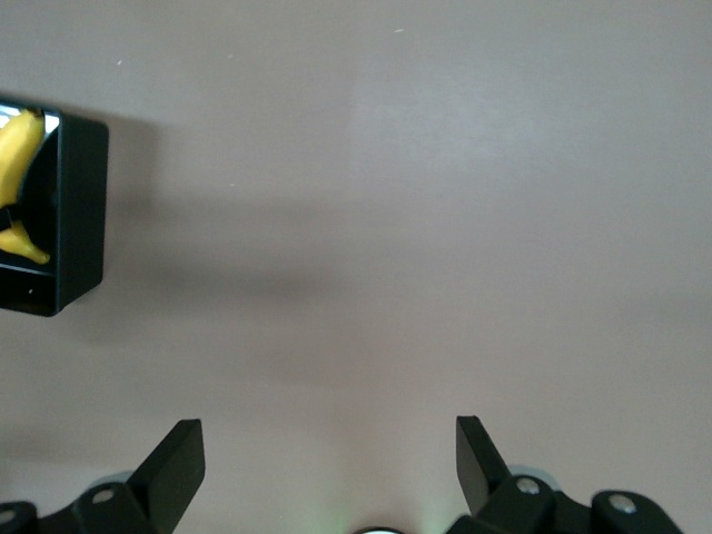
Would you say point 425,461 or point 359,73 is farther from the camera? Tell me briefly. Farther: point 425,461
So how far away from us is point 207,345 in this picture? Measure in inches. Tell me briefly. 24.2 inches or so.
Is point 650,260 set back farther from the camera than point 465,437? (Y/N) Y.
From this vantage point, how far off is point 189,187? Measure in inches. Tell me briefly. The camera is 22.1 inches from point 189,187.
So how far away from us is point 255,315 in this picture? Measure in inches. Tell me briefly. It's about 23.7 inches away.
